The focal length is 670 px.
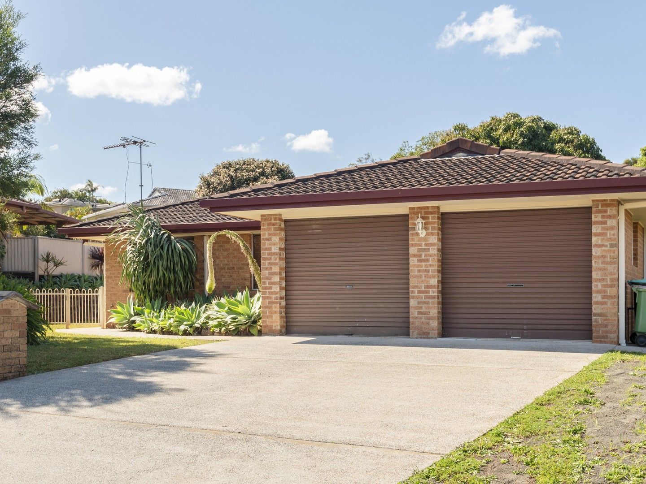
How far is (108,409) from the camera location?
23.6 feet

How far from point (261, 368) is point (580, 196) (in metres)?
6.69

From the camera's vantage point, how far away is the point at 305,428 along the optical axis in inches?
246

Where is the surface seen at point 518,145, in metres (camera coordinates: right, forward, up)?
(10.86, 37.31, 5.35)

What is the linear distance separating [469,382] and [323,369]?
7.34ft

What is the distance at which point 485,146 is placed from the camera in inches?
656

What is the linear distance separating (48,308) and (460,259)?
43.3ft

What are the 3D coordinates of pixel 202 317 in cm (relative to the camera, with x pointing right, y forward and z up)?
(-289, 1602, -181)

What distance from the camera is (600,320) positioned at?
12594 millimetres

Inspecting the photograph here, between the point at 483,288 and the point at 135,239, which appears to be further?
the point at 135,239

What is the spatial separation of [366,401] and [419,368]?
2.49 meters

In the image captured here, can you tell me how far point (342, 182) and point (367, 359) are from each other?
5.20m

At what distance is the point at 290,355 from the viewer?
11500mm

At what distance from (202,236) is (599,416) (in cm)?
1446

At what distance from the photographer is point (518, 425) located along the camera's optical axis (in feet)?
19.7

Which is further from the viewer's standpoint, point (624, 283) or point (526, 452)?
point (624, 283)

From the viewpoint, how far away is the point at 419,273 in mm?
13883

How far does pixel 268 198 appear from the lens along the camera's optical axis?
46.6 feet

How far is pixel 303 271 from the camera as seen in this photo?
50.2ft

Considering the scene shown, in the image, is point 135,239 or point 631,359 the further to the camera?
point 135,239

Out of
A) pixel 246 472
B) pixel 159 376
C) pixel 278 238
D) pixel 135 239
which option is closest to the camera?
pixel 246 472

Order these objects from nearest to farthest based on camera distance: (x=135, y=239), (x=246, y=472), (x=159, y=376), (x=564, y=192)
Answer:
(x=246, y=472), (x=159, y=376), (x=564, y=192), (x=135, y=239)

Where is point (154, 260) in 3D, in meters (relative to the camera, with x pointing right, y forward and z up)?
(-4.46, 17.81, -0.49)
